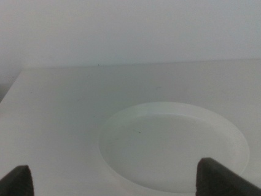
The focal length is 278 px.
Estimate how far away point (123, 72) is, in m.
0.613
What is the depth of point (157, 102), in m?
0.451
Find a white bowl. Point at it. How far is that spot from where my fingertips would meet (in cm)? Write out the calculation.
Where the fingertips would meet: at (116, 182), depth ≈ 11.9 cm
White bowl: at (175, 144), depth ≈ 38.1 cm
Ahead = object depth - fingertip depth = 38.1 - 11.9 = 26.2 cm
Right of the fingertips ≈ 8.9 cm
Down from the fingertips ≈ 1.6 cm
Total distance = sqrt(ahead^2 + right^2 + down^2) = sqrt(26.2^2 + 8.9^2 + 1.6^2) = 27.7 cm
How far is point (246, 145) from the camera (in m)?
0.352
